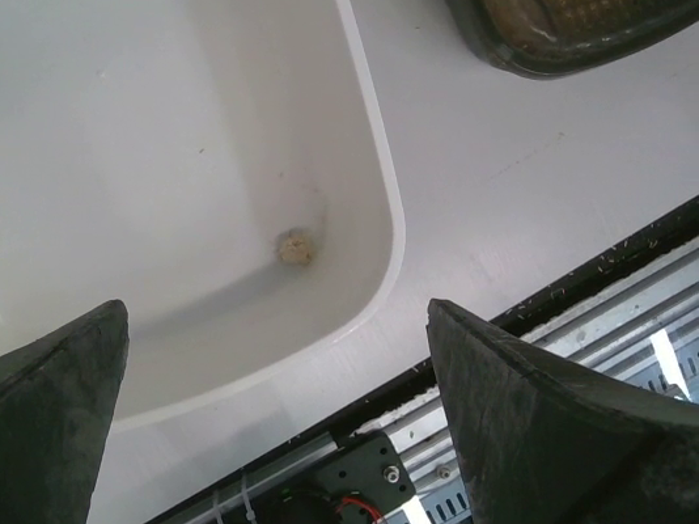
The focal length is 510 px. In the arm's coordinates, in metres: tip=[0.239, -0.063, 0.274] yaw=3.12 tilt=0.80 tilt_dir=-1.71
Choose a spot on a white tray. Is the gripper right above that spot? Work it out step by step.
White tray: at (104, 117)
Spot straight below the gripper: (242, 244)
Error right in the image ≈ -0.103 m
Error up in the image ≈ 0.098 m
Image right, in the arm's axes = (cos(yaw), sin(yaw)) = (cos(3.12), sin(3.12)) = (-1.000, 0.022)
Image up, in the arm's axes = (-sin(yaw), cos(yaw)) = (-0.022, -1.000)
Move = error right · image right + error up · image up = -0.103 · (-1.000, 0.022) + 0.098 · (-0.022, -1.000) = (0.101, -0.100) m
Goal = tip + move = (0.239, -0.063) + (0.101, -0.100) = (0.340, -0.163) m
Length of the move = √(0.101² + (-0.100)²) = 0.142 m
Lined up (within 0.02 m)? 0.142 ≥ 0.02, so no
